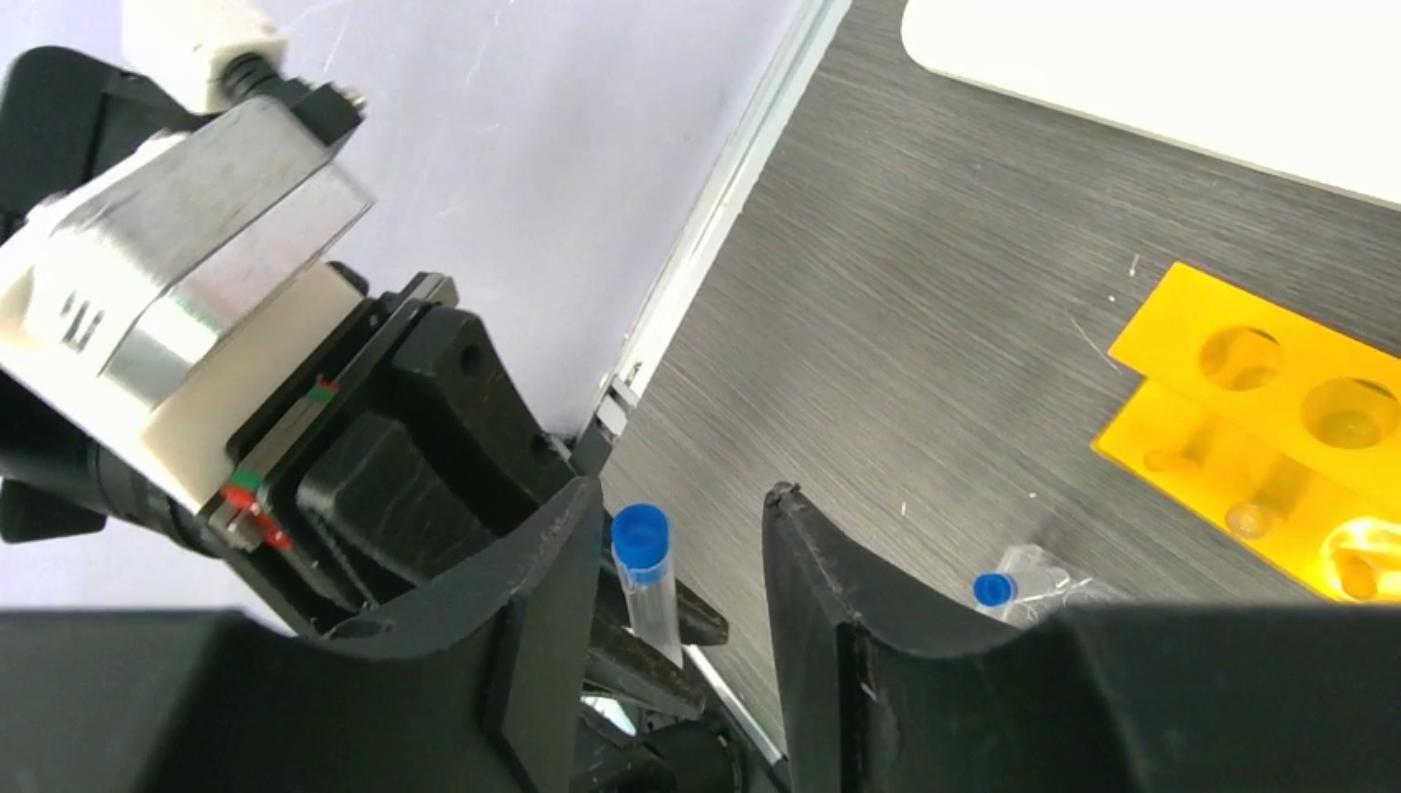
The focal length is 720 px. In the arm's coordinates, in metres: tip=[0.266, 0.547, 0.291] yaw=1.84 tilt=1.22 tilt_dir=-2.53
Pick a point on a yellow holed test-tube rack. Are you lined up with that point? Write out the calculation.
Yellow holed test-tube rack: pixel (1258, 422)
Where the gripper would land if lowered vertically: (1056, 530)
Gap right in the image ≈ 0.089 m
Gap up in the image ≈ 0.028 m
Image right, in the arm's axes = (cos(yaw), sin(yaw)) = (cos(1.84), sin(1.84)) = (-0.266, 0.964)
Image up, in the arm's axes = (-sin(yaw), cos(yaw)) = (-0.964, -0.266)
Move = gap right · image right + gap up · image up = 0.089 · (-0.266, 0.964) + 0.028 · (-0.964, -0.266) = (-0.051, 0.078) m
New position = tip + move = (0.266, 0.547) + (-0.051, 0.078) = (0.215, 0.625) m
Length of the move = √((-0.051)² + 0.078²) = 0.093 m
Lined up (within 0.02 m)? 0.093 ≥ 0.02, so no
